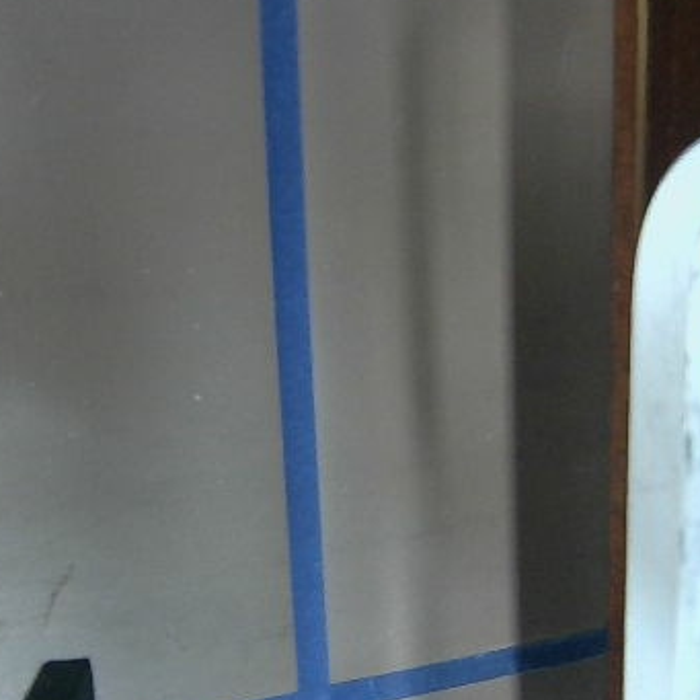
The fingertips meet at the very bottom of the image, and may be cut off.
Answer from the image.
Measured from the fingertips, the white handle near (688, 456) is 7.0 cm away.
